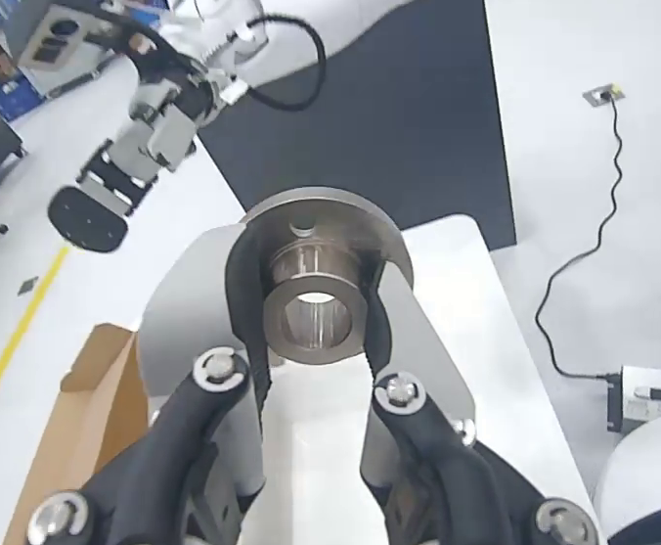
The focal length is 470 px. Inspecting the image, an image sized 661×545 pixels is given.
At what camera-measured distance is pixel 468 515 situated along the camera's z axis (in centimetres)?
6.9

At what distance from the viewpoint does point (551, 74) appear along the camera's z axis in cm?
210.7

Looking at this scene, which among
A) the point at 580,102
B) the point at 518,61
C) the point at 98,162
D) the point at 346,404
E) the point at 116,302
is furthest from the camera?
the point at 518,61

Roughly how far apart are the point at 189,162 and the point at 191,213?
0.608m

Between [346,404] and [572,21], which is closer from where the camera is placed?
[346,404]

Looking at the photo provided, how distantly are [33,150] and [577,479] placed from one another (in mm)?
5197

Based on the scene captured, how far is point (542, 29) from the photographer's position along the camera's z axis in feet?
7.940

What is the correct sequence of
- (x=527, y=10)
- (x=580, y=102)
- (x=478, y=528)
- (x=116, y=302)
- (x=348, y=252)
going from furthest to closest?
(x=527, y=10)
(x=116, y=302)
(x=580, y=102)
(x=348, y=252)
(x=478, y=528)

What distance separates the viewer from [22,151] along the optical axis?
429.3cm

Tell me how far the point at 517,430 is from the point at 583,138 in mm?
1631

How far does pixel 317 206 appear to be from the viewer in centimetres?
12.2

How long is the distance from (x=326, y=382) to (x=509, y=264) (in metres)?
1.070

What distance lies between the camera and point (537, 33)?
2.416 metres

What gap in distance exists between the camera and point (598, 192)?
154.1 cm

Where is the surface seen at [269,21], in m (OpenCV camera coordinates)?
(-0.049, -0.204, 0.376)

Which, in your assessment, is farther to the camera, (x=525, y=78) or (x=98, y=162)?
(x=525, y=78)

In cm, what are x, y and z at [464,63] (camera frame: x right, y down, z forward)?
(30.6, -47.6, 107.2)

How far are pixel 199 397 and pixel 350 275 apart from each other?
2.05 inches

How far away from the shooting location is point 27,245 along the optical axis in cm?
288.4

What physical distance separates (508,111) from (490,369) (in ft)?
6.002

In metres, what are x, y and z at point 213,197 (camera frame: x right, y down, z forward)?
(-0.618, -0.398, 2.459)

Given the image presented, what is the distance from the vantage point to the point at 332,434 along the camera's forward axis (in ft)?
1.705

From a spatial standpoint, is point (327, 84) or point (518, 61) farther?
point (518, 61)
